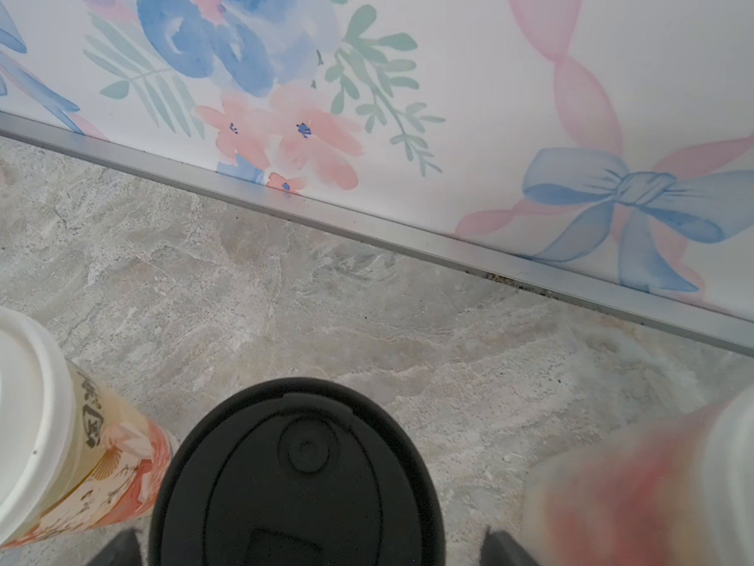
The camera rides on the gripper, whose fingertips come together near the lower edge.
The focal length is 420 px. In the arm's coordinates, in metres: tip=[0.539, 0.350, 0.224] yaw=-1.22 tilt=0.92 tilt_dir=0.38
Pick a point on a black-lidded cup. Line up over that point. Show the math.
Black-lidded cup: pixel (299, 460)
Going straight down, the gripper lands at: (325, 552)
Error right in the image ≈ -0.007 m
Error up in the image ≈ 0.022 m
Image right, in the arm's axes = (cos(yaw), sin(yaw)) = (cos(-1.22), sin(-1.22)) = (0.344, -0.939)
Image up, in the arm's axes = (-sin(yaw), cos(yaw)) = (0.939, 0.344)
Move = error right × image right + error up × image up = -0.007 × (0.344, -0.939) + 0.022 × (0.939, 0.344) = (0.018, 0.014) m
New position = tip + move = (0.539, 0.350) + (0.018, 0.014) = (0.557, 0.364) m
Length of the move = √(0.018² + 0.014²) = 0.023 m
Already lined up (within 0.02 m)? 0.023 ≥ 0.02, so no
